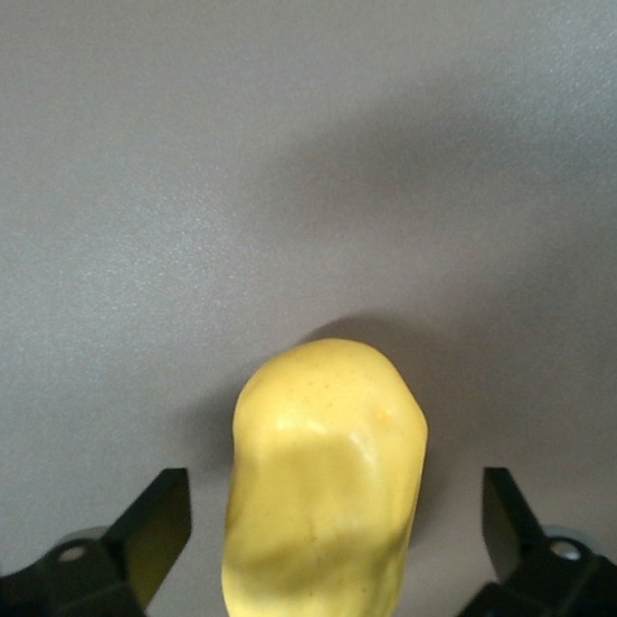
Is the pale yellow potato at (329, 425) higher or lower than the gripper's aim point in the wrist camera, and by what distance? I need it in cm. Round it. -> up by 4
